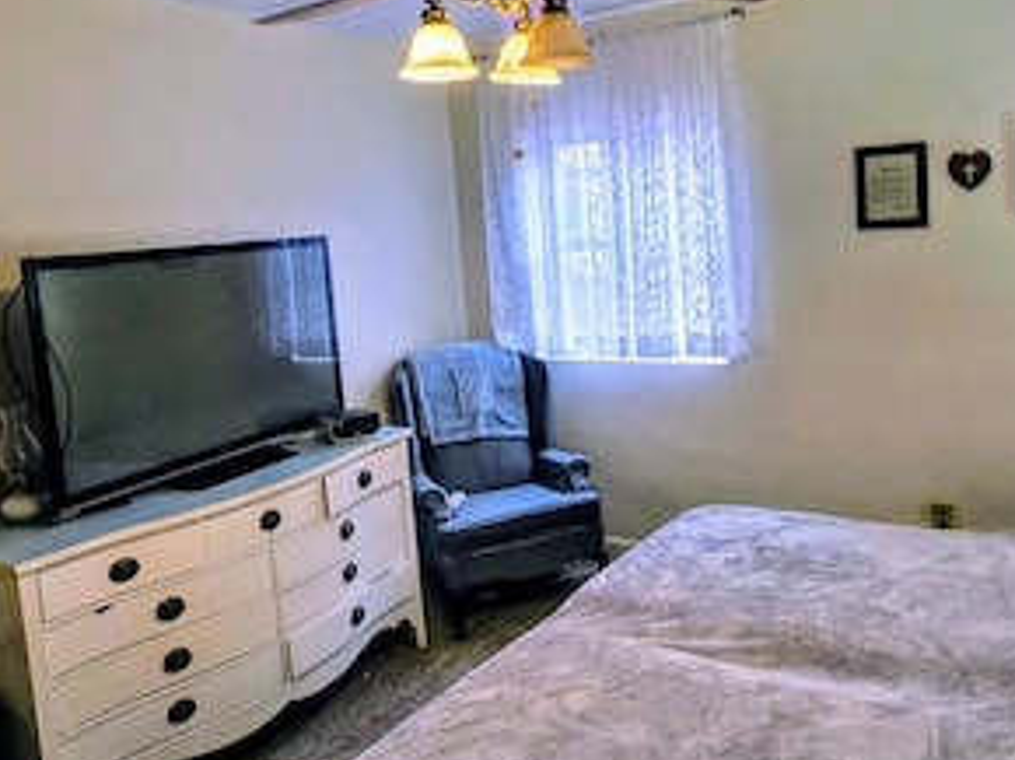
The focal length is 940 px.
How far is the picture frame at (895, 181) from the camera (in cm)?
350.6
